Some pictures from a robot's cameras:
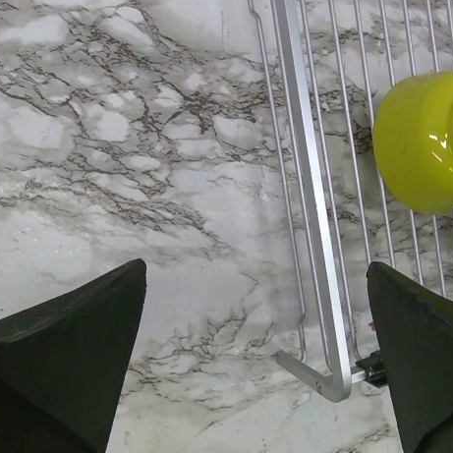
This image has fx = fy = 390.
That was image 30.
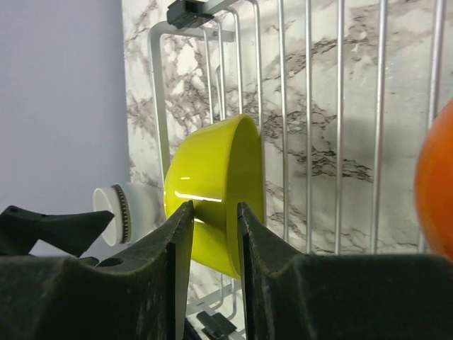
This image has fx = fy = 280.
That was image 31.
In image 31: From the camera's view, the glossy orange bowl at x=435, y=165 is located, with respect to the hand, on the right.
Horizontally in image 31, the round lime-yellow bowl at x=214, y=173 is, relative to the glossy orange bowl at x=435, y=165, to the left.
